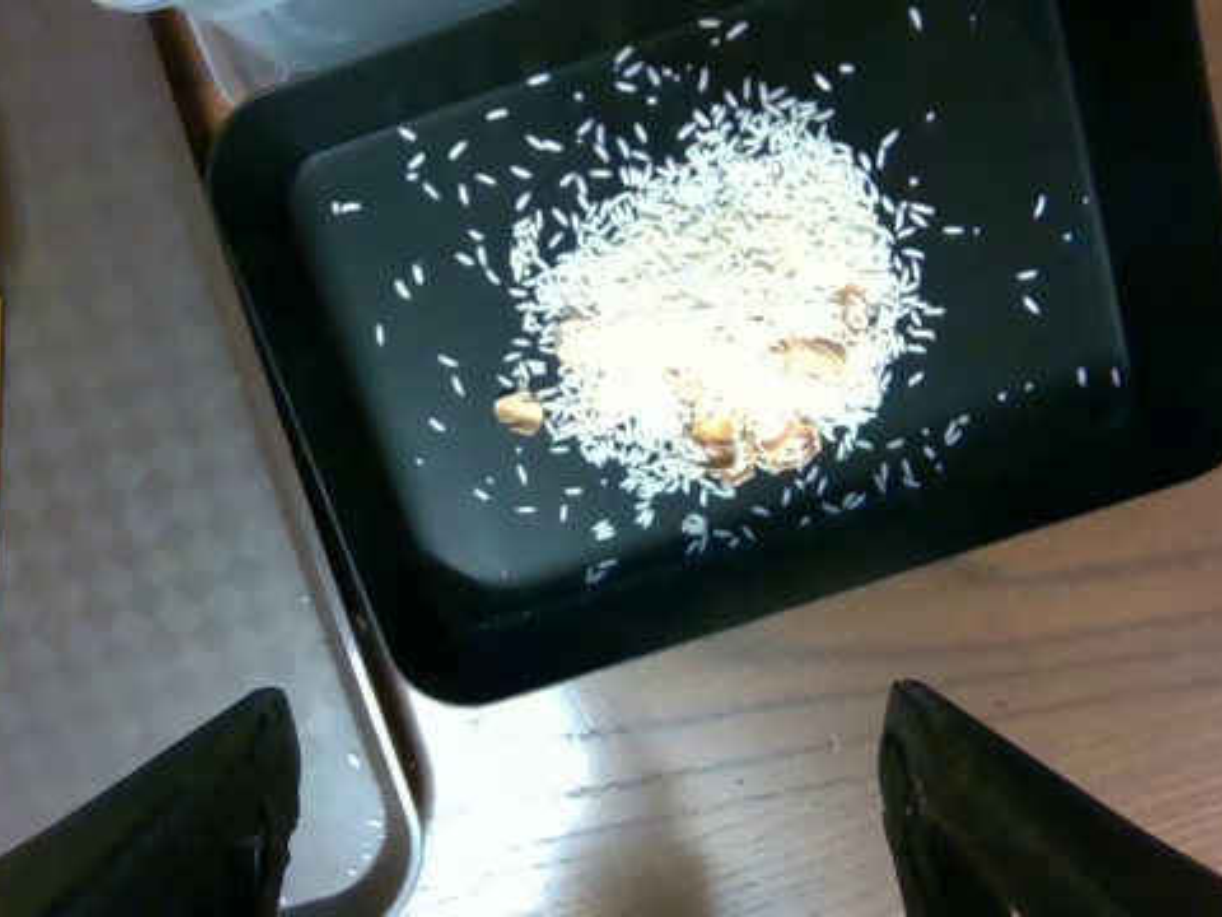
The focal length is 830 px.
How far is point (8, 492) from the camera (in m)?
0.278
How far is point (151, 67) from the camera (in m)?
0.253
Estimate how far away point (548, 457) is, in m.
0.280
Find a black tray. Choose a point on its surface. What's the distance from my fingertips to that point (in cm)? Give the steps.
Where the fingertips would meet: pixel (570, 758), depth ≈ 9.5 cm
Black tray: pixel (1042, 98), depth ≈ 26.2 cm
Forward = object depth - fingertip depth = 26.2 - 9.5 = 16.7 cm
Right of the fingertips ≈ 15.1 cm
Down from the fingertips ≈ -14.9 cm
Distance = sqrt(forward^2 + right^2 + down^2) = sqrt(16.7^2 + 15.1^2 + (-14.9)^2) = 27.0 cm
